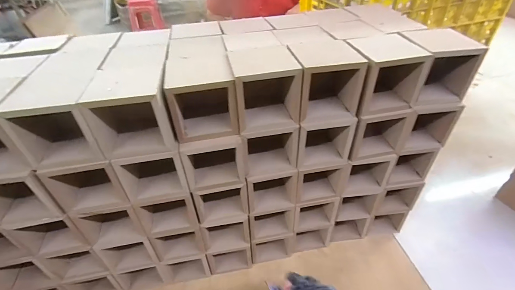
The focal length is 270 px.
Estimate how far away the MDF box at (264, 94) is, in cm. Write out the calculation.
Edges: (266, 46), (265, 129)
Real size ≈ 8.6 cm
Size in the image = √((266 − 265)² + (129 − 46)²) = 83 px
Depth = focal length × real size / size in the image = 270 × 8.6 / 83 = 28.0 cm
